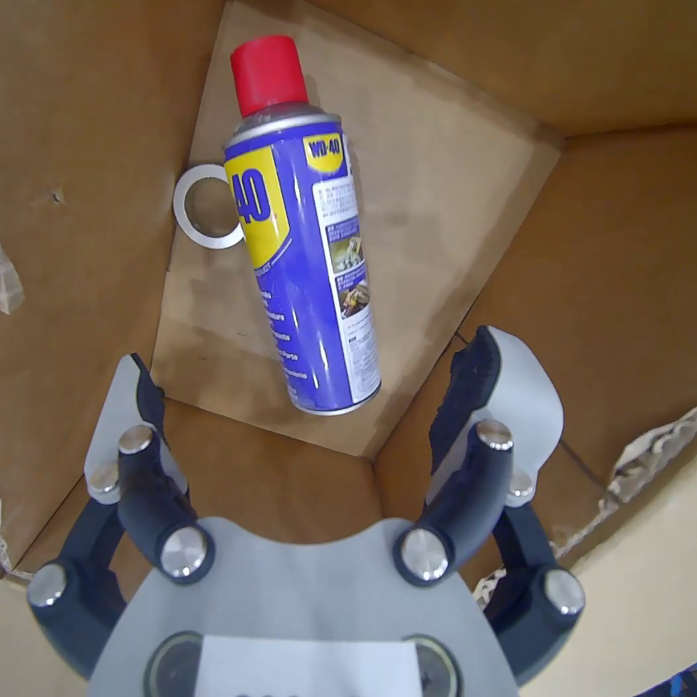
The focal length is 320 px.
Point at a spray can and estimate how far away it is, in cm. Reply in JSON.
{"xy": [288, 166], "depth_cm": 13.9}
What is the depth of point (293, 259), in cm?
15.7
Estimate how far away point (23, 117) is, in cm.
8.1
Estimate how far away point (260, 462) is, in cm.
25.9
